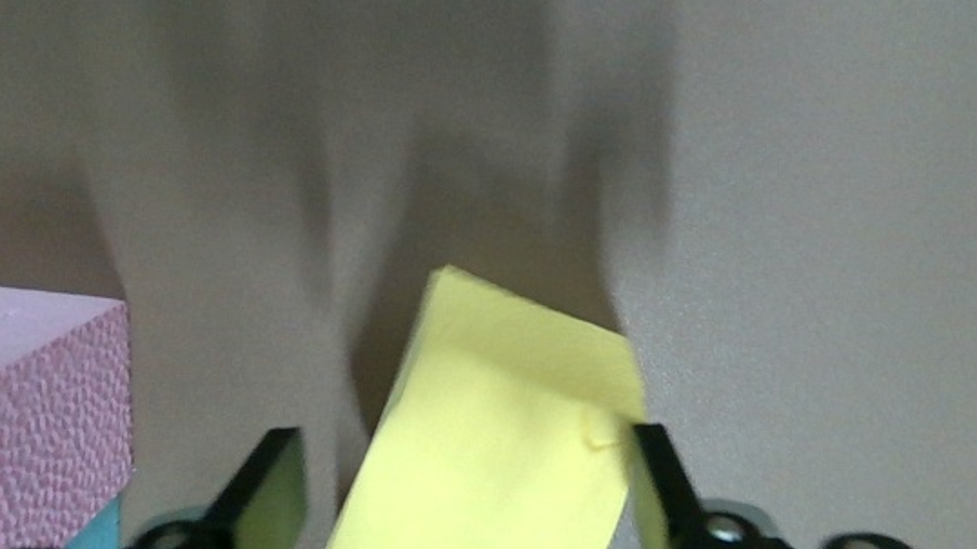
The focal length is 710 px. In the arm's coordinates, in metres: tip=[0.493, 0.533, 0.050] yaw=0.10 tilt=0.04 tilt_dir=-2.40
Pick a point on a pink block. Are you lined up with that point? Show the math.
Pink block: pixel (28, 366)
Spot straight below the gripper: (468, 447)
Offset right in the image ≈ -0.110 m
Offset up in the image ≈ 0.015 m
Image right, in the arm's axes = (cos(yaw), sin(yaw)) = (cos(0.10), sin(0.10)) = (0.995, 0.100)
Image up, in the arm's axes = (-sin(yaw), cos(yaw)) = (-0.100, 0.995)
Move = offset right * image right + offset up * image up = -0.110 * (0.995, 0.100) + 0.015 * (-0.100, 0.995) = (-0.111, 0.004) m
Goal = tip + move = (0.493, 0.533) + (-0.111, 0.004) = (0.382, 0.537) m
Distance to move = sqrt((-0.111)^2 + 0.004^2) = 0.111 m
Lined up (within 0.02 m)? 0.111 >= 0.02, so no
